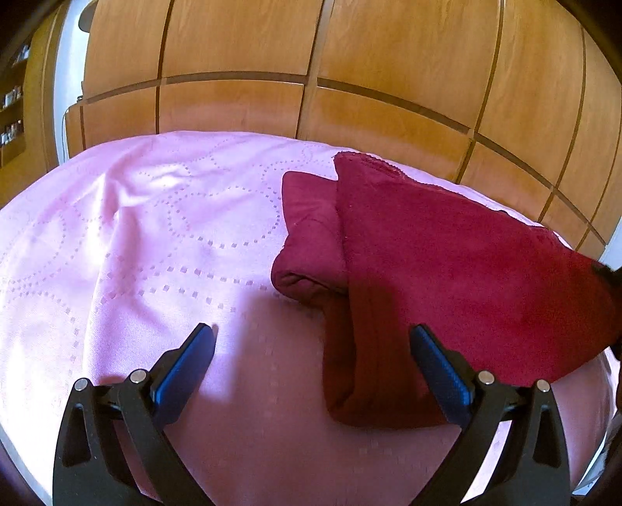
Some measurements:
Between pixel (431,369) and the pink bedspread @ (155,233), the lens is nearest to pixel (431,369).
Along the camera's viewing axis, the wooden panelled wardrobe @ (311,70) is 41 cm out.
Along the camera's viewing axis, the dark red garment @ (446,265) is 15 cm out.
